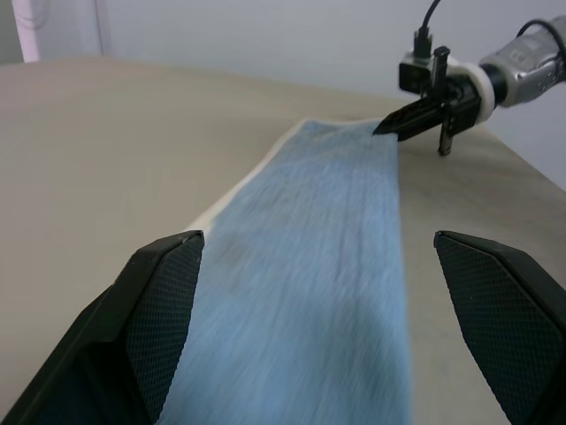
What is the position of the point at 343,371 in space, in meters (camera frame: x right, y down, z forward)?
(0.022, 0.057, 0.125)

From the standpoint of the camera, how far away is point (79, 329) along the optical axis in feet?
0.198

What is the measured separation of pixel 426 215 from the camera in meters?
0.251

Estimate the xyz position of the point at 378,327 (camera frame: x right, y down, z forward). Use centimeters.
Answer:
(4.0, 4.7, 14.3)

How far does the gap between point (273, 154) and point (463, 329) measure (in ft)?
0.808

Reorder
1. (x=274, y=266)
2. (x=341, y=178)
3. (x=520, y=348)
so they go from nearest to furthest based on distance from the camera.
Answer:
1. (x=520, y=348)
2. (x=274, y=266)
3. (x=341, y=178)

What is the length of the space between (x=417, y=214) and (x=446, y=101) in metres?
0.143

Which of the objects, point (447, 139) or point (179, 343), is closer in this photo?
point (179, 343)

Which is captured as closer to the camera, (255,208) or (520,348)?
(520,348)

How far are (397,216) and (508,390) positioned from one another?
173 mm

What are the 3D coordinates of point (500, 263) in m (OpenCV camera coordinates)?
(0.047, 0.011, 0.074)

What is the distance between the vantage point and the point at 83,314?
65 mm

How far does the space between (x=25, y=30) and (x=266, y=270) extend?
852mm

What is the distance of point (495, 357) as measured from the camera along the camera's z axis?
0.074 m

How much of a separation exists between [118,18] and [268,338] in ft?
2.658

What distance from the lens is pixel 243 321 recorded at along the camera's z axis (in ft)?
0.467

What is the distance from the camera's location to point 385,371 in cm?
12.4

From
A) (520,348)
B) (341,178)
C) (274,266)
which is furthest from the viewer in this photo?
(341,178)

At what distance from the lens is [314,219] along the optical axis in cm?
22.4

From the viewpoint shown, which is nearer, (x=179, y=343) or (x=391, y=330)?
(x=179, y=343)

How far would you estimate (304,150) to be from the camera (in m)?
0.324

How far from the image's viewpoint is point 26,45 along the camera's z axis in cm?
72.2
